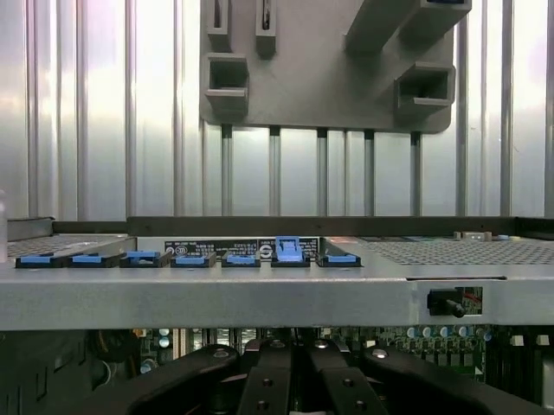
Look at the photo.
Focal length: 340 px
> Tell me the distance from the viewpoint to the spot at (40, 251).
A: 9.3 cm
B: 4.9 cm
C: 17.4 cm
C
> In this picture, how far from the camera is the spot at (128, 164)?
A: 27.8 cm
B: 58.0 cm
A
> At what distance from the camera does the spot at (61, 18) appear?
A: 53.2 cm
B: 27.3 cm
B
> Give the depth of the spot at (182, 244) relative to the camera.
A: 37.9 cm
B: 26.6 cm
B
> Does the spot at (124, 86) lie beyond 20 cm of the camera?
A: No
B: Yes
B
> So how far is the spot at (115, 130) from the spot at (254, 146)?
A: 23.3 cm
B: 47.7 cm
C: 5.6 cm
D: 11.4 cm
D
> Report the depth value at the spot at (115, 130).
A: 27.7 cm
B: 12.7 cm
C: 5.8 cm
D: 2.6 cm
A
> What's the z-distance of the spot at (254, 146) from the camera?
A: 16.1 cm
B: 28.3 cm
B
